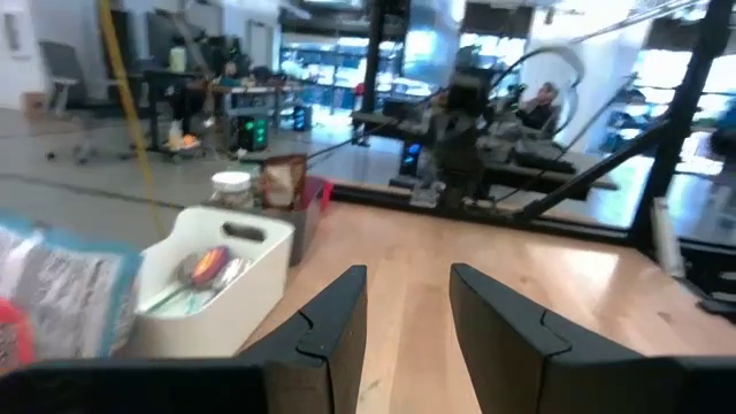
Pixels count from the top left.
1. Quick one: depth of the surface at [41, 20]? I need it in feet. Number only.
12.7
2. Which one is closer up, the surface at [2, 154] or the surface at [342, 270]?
surface at [342, 270]
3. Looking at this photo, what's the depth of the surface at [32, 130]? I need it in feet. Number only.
13.8
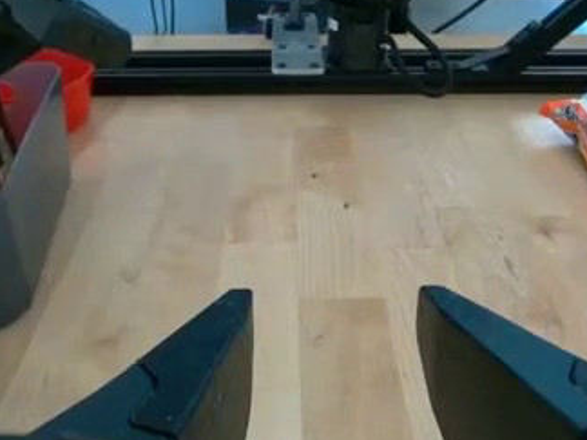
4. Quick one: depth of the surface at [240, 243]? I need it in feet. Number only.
1.2
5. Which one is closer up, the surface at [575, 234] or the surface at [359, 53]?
surface at [575, 234]
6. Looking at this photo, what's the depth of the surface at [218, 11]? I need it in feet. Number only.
9.4
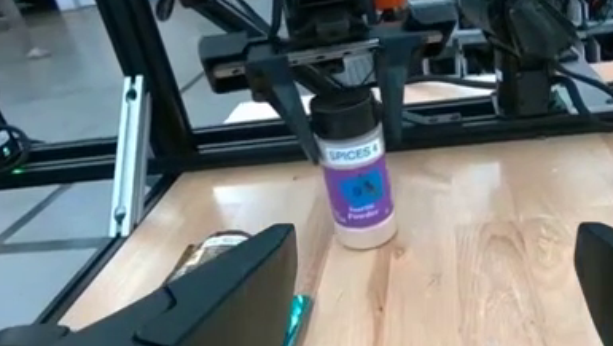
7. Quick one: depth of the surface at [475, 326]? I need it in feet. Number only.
1.0
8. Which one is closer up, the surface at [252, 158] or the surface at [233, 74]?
surface at [233, 74]
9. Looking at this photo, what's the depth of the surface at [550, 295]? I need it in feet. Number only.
1.0
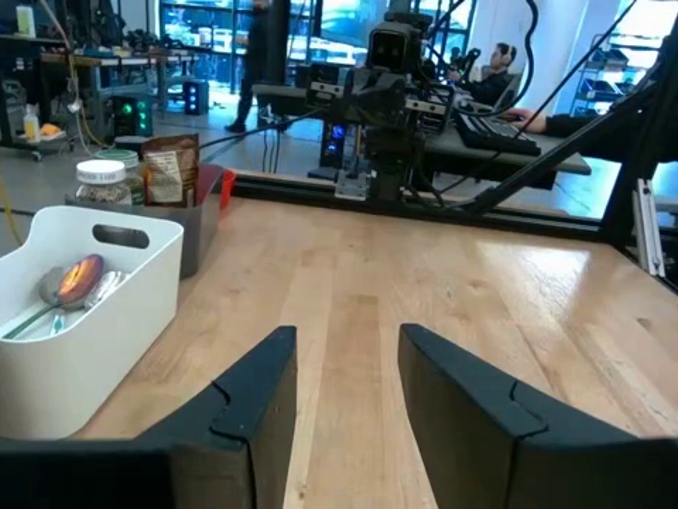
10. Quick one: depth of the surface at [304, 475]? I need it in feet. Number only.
0.9
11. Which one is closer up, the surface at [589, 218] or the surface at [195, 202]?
surface at [195, 202]
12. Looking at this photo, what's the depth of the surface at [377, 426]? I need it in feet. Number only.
1.0
